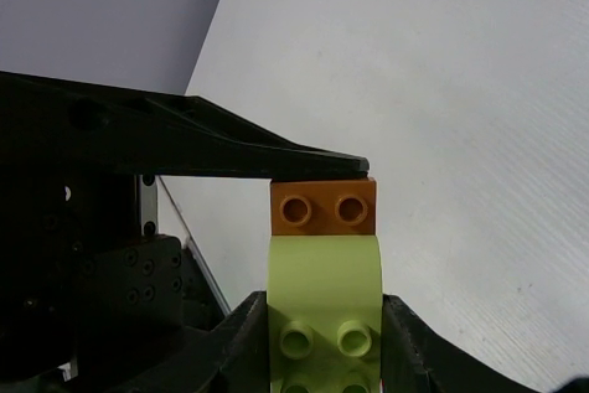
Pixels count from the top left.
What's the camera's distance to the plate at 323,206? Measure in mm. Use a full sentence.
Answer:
From where the picture was taken, the plate at 323,206 is about 143 mm away.
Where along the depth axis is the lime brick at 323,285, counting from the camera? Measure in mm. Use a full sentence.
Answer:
In this image, the depth of the lime brick at 323,285 is roughly 134 mm.
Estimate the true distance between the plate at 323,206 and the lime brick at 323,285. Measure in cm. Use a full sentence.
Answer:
Between the plate at 323,206 and the lime brick at 323,285, the distance is 2.4 cm.
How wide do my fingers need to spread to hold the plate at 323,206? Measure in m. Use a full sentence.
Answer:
Width-wise, the plate at 323,206 comes in at 0.016 m.
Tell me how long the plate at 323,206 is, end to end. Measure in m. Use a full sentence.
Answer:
Lengthwise, the plate at 323,206 comes in at around 0.030 m.
